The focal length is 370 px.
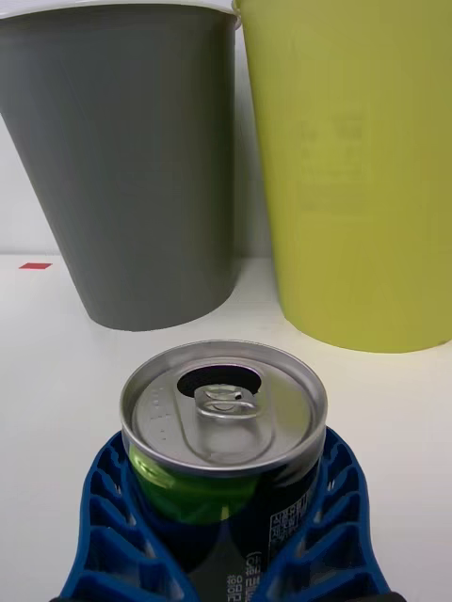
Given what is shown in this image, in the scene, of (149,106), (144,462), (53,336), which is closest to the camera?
(144,462)

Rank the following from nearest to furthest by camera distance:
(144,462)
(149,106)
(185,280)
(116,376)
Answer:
(144,462) < (149,106) < (116,376) < (185,280)

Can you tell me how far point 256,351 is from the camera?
131 millimetres

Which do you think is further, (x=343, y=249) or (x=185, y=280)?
(x=185, y=280)

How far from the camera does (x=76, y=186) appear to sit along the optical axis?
0.262 meters

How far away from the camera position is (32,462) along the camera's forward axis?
212 millimetres

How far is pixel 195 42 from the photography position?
9.12 inches

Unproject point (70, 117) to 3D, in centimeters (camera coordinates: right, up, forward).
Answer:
(-9.7, 11.9, 23.4)

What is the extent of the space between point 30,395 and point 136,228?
5.69 inches

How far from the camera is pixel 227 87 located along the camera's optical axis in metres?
0.276

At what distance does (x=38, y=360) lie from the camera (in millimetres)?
305

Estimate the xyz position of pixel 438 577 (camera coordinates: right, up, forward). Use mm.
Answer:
(85, -108, 144)

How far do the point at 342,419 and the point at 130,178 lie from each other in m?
0.210

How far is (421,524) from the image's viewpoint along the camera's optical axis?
0.531 ft

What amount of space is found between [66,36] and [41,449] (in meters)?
0.241

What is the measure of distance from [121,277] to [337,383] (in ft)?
0.605

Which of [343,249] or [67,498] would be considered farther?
[343,249]

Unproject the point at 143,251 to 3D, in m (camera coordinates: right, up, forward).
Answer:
(-0.061, 0.041, 0.289)

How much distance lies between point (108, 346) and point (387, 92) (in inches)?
10.34

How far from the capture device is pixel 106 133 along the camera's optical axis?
0.239m

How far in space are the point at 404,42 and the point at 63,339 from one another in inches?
12.51

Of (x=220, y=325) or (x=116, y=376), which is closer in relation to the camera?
(x=116, y=376)

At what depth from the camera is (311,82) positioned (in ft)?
0.642
